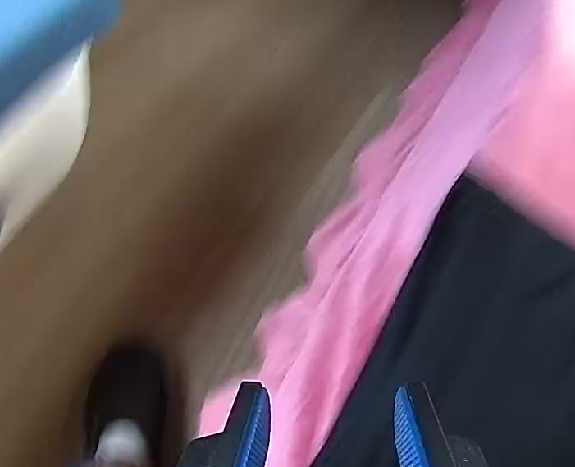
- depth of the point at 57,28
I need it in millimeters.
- 380 millimeters
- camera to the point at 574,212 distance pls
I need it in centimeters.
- 29.2 centimeters
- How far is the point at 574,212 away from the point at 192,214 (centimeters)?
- 52.2 centimeters
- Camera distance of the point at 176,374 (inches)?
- 23.6 inches
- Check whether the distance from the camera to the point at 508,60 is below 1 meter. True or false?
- True
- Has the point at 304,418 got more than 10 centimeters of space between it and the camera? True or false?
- True
